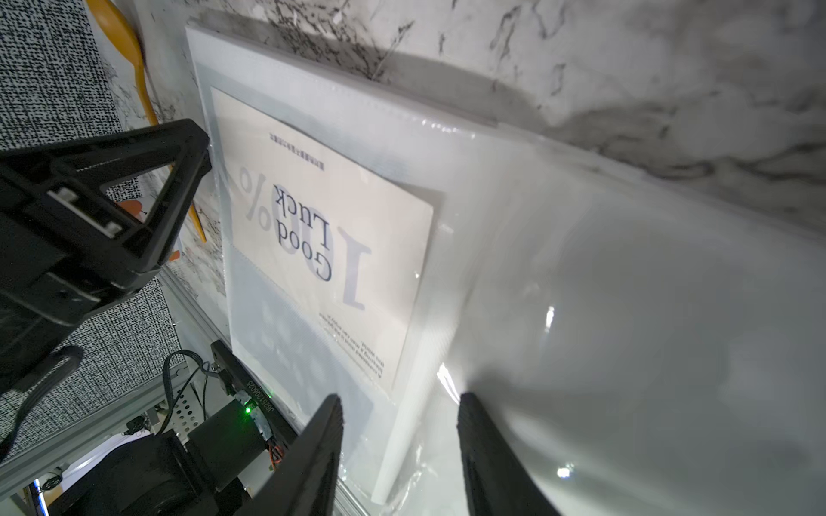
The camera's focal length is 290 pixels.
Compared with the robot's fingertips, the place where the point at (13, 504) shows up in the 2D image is lower.
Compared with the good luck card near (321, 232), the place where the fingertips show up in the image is lower.
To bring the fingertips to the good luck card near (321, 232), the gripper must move 36 mm to the left, 39 mm up and 52 mm forward.
